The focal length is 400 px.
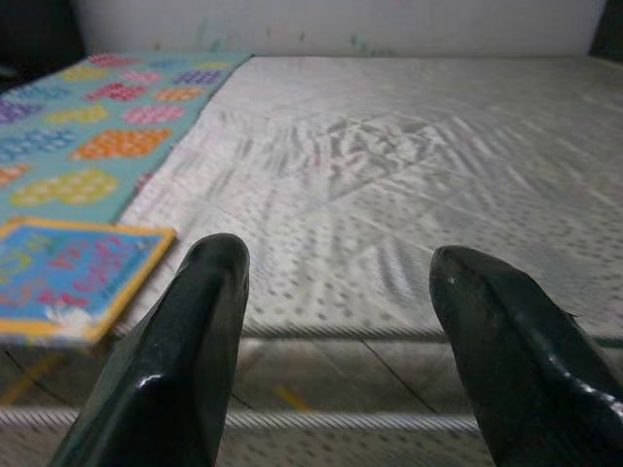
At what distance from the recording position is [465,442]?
12.75 inches

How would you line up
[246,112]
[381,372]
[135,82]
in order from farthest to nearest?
[135,82] > [246,112] > [381,372]

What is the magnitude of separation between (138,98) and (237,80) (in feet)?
0.962

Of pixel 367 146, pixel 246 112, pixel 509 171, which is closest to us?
pixel 509 171

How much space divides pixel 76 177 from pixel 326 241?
389 mm

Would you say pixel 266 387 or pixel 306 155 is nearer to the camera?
pixel 266 387

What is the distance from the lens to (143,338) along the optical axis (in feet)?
0.205

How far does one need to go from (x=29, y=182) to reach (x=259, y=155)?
32.5cm

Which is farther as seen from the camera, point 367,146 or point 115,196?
point 367,146

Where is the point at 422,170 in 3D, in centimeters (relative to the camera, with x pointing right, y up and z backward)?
(15.7, 9.5, -57.3)

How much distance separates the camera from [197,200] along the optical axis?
50.1cm

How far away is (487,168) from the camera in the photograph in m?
0.579

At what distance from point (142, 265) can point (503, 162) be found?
52.3 cm

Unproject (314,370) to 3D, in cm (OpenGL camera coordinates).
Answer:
(0.0, -10.5, -30.7)

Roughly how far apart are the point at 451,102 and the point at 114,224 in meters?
0.763

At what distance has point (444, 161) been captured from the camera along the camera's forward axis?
60.4 centimetres

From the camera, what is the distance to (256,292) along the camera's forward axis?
1.155ft

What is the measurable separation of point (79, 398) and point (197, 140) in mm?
480

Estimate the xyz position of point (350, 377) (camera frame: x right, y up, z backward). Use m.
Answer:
(0.028, -0.110, -0.307)

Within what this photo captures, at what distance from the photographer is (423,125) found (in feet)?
2.468

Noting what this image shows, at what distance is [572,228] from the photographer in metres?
0.439

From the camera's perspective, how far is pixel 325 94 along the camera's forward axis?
94.9 centimetres

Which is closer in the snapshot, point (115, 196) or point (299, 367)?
point (299, 367)
